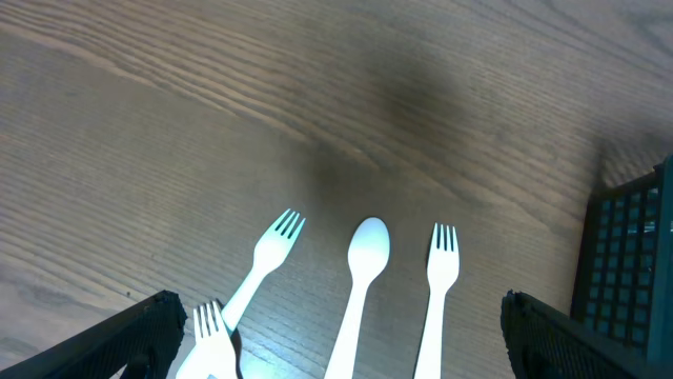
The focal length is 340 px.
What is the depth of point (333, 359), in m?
0.271
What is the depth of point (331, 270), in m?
0.285
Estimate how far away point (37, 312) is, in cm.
26.8
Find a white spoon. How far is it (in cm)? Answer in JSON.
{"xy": [370, 242], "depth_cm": 28.3}
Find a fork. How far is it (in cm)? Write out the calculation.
Position in the image: (274, 245)
Edges: (224, 321), (296, 213)
Apparent size = √((296 − 224)² + (321 − 213)²) = 130 px
Actual size ≈ 10.4 cm
Depth = focal length × actual size ÷ apparent size = 340 × 10.4 ÷ 130 = 27.2 cm
